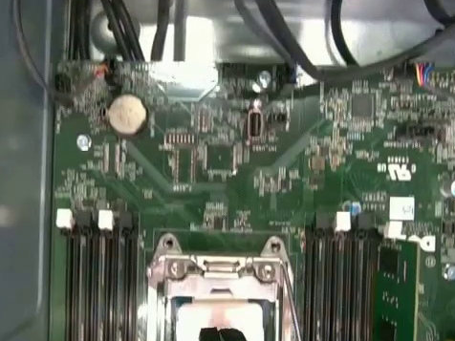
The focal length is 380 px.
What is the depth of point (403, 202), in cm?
19.7
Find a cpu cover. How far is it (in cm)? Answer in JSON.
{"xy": [156, 321], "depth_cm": 19.7}
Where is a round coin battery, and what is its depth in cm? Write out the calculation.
Location: (126, 115)
Opposite edges: (115, 96), (138, 133)
Size in pixels = √((138 - 115)² + (133 - 96)²) = 44 px
True size ≈ 2.2 cm
Distance = focal length × true size / size in pixels = 380 × 2.2 / 44 = 19.0 cm
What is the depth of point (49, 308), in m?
0.20
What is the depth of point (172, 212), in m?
0.20
